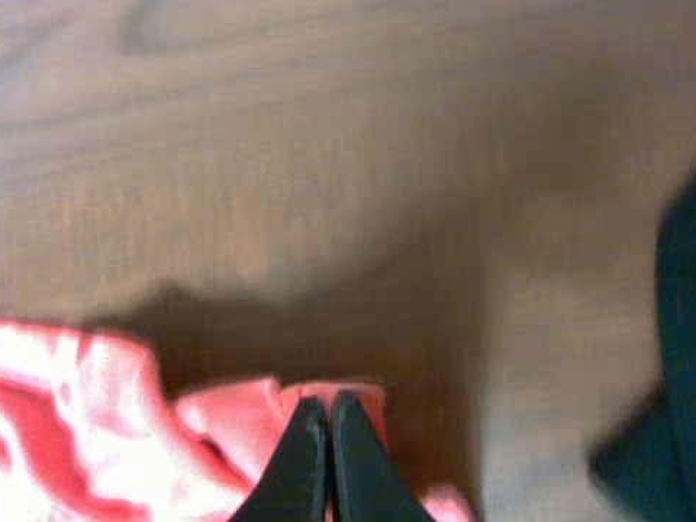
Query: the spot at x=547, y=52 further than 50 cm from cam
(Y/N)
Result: N
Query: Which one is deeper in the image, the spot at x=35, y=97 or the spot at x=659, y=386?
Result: The spot at x=35, y=97
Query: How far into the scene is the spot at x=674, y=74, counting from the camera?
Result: 16.9 cm
